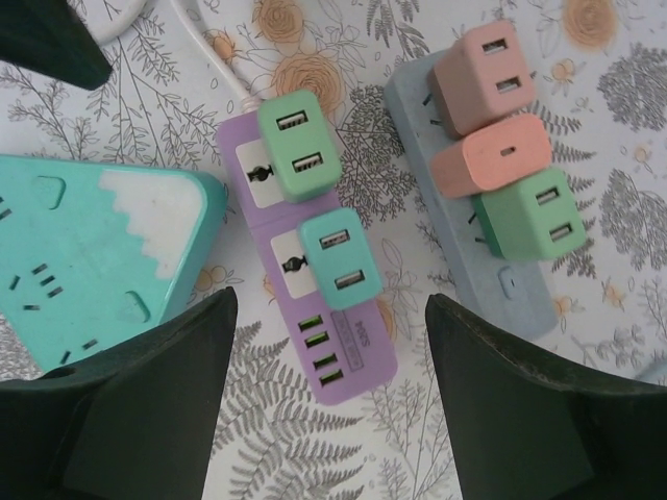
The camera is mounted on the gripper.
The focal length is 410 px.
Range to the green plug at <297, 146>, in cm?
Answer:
16.6 cm
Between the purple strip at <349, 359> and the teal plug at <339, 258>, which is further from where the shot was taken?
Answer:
the purple strip
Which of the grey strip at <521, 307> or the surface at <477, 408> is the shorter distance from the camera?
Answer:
the surface at <477, 408>
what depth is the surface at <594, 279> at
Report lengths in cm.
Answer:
27.5 cm
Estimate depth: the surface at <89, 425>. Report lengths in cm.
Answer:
6.2 cm
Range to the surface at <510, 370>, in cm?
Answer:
7.9 cm
